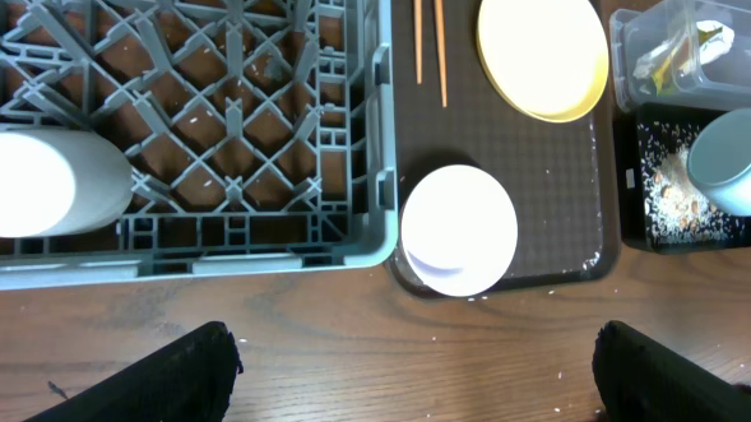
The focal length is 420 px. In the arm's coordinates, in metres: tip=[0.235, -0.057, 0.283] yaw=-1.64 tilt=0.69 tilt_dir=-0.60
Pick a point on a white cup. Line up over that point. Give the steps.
White cup: at (65, 171)
Going straight down, the gripper lands at: (279, 274)
Gap right in the image ≈ -0.127 m
Gap up in the image ≈ 0.062 m
Image right, in the arm's axes = (cos(yaw), sin(yaw)) = (cos(-1.64), sin(-1.64)) = (-0.069, -0.998)
Image up, in the arm's axes = (-sin(yaw), cos(yaw)) = (0.998, -0.069)
Move = gap right × image right + gap up × image up = -0.127 × (-0.069, -0.998) + 0.062 × (0.998, -0.069) = (0.071, 0.122) m
Target = tip + move = (0.235, -0.057) + (0.071, 0.122) = (0.306, 0.065) m
Length of the move = √(0.071² + 0.122²) = 0.141 m
Lined up already (within 0.02 m)? 0.141 ≥ 0.02, so no
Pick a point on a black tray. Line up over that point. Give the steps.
Black tray: at (538, 154)
Going straight down, the gripper lands at: (279, 274)
Gap right in the image ≈ 0.280 m
Gap up in the image ≈ 0.132 m
Image right, in the arm's axes = (cos(yaw), sin(yaw)) = (cos(-1.64), sin(-1.64)) = (-0.069, -0.998)
Image up, in the arm's axes = (-sin(yaw), cos(yaw)) = (0.998, -0.069)
Move = gap right × image right + gap up × image up = 0.280 × (-0.069, -0.998) + 0.132 × (0.998, -0.069) = (0.112, -0.289) m
Target = tip + move = (0.235, -0.057) + (0.112, -0.289) = (0.347, -0.346) m
Length of the move = √(0.112² + (-0.289)²) = 0.310 m
Lined up already (within 0.02 m)? 0.310 ≥ 0.02, so no
